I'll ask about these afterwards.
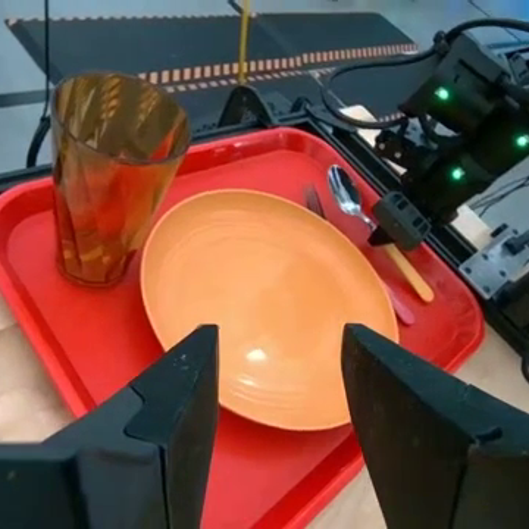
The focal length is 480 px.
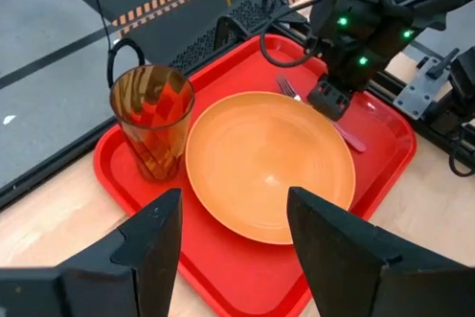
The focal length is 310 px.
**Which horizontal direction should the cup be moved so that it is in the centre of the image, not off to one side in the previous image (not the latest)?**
right

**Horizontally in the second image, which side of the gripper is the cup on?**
left

